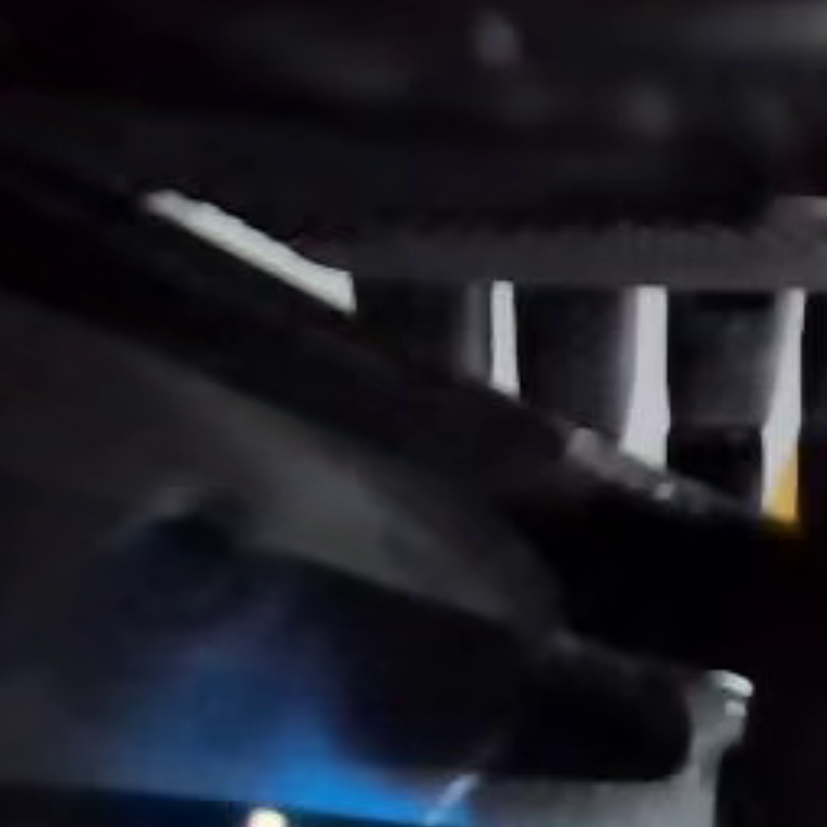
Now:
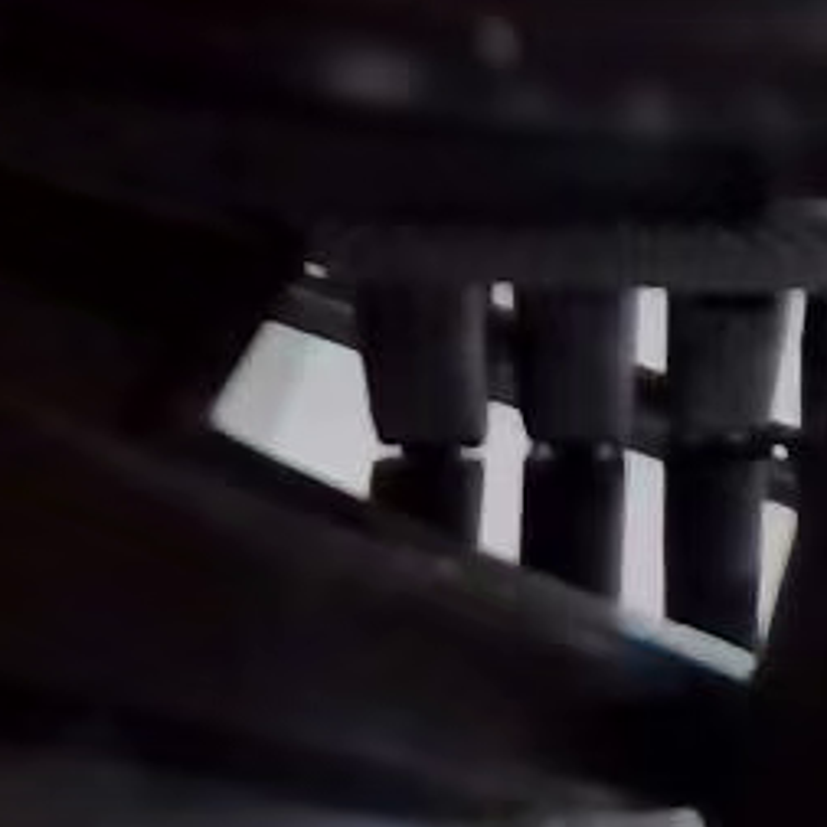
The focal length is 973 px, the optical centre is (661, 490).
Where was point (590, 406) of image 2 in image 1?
moved
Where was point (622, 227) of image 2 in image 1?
on the gripper
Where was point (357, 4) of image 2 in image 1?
on the gripper
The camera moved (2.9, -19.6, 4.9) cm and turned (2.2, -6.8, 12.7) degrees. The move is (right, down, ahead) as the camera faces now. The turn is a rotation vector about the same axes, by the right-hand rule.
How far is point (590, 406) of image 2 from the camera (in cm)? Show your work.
In image 1: it moved, so can't triangulate
Depth ≈ 13.7 cm
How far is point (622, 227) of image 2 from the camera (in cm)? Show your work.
In image 1: it moves with the camera, so can't triangulate
Depth ≈ 5.7 cm
